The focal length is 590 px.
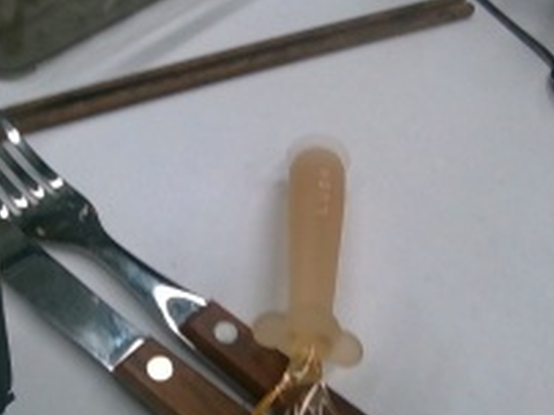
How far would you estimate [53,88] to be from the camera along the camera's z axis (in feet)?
0.728

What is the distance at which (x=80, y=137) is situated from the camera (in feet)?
0.671

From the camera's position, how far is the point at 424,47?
286mm

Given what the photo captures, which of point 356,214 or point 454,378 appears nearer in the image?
point 454,378

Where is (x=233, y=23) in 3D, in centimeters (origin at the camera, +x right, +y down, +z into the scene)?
(-2.1, -8.4, 27.5)

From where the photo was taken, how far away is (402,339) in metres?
0.167

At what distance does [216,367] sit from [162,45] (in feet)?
0.511

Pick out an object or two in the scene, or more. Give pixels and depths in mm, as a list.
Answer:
- translucent plastic spoon [309, 386]: 134 mm
- knife [69, 318]: 147 mm

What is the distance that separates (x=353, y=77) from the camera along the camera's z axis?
0.847 feet

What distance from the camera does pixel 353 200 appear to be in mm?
204

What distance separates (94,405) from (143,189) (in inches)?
2.99

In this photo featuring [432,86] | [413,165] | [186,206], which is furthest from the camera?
[432,86]

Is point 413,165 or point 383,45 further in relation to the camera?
point 383,45

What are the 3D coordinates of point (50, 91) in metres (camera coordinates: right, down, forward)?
(-0.086, -0.044, 0.221)

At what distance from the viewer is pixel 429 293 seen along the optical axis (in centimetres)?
18.1

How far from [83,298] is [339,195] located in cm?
8.0

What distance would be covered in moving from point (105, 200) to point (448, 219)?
0.376 ft

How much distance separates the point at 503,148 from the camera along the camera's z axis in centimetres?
23.9
